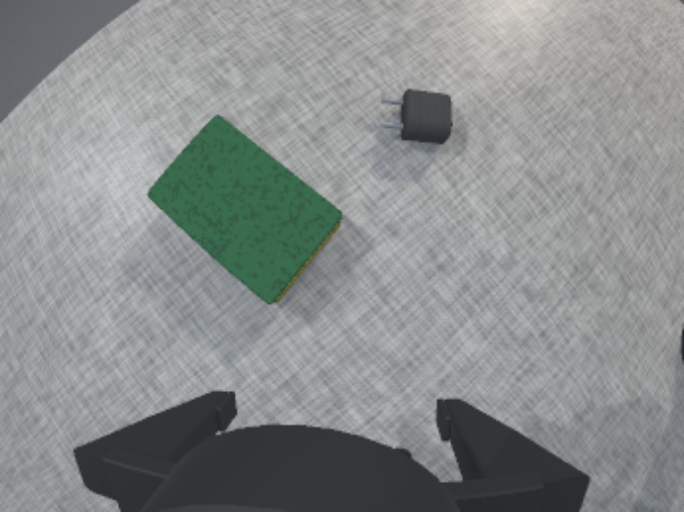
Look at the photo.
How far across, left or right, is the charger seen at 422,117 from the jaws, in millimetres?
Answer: 47 millimetres to the right
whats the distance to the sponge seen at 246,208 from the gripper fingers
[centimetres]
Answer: 13.5 centimetres
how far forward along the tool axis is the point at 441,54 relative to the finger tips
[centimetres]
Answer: 17.3 centimetres
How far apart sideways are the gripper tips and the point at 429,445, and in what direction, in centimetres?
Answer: 5.4 centimetres to the right
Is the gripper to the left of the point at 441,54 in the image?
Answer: Yes
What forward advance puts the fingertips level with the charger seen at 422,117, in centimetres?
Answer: 13.0 centimetres
